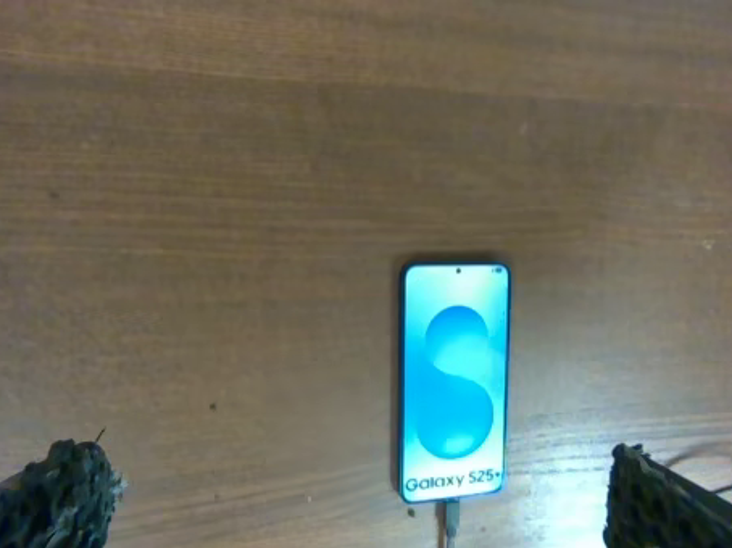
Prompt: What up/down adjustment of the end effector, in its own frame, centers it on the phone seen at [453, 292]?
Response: Down: 7.6 centimetres.

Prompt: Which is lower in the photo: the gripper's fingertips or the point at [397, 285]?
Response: The gripper's fingertips.

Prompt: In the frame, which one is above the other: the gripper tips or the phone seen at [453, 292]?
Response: The phone seen at [453, 292].

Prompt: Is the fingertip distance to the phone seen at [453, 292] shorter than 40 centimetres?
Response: Yes.

